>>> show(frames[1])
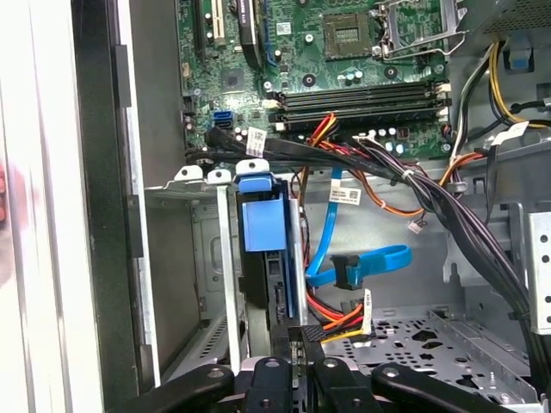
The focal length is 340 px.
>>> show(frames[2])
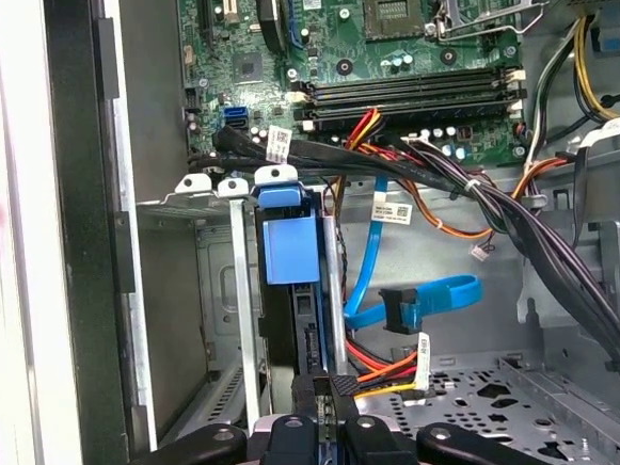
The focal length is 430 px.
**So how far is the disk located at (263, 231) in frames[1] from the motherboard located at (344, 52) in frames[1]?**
8.6 in

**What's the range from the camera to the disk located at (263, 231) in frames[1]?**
7.0 in

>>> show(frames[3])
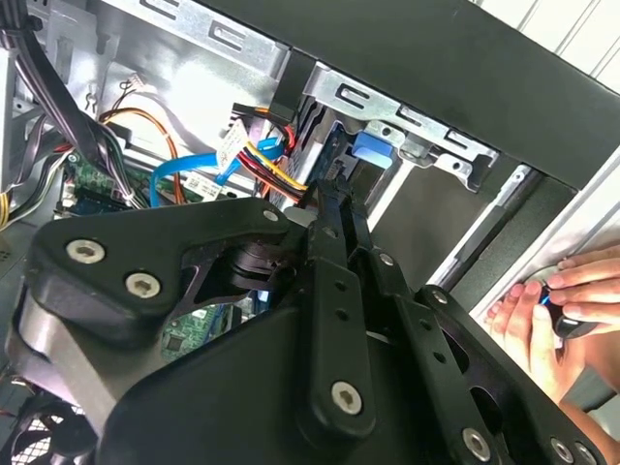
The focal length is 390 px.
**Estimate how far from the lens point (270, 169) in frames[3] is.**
6.7 in

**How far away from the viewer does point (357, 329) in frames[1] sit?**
7.2 in

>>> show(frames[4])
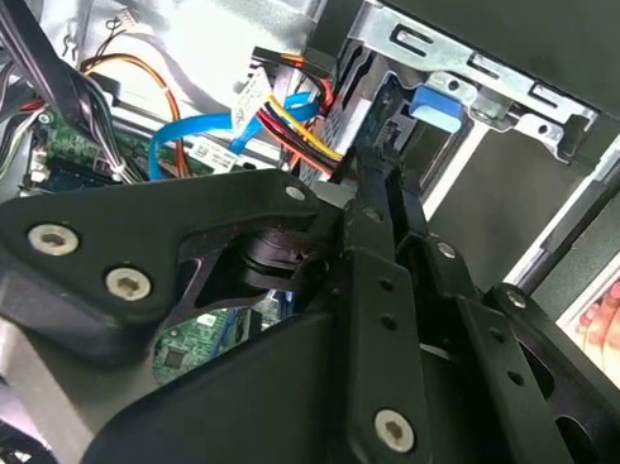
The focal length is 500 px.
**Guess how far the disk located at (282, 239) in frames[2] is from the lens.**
6.7 in

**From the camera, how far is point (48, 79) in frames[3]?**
6.5 in

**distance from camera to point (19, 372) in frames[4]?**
2.8 in

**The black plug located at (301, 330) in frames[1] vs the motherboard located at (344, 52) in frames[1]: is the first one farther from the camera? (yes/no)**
no

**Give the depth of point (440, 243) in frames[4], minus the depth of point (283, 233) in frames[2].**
-1.6 in

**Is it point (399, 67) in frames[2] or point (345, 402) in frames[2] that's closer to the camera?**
point (345, 402) in frames[2]

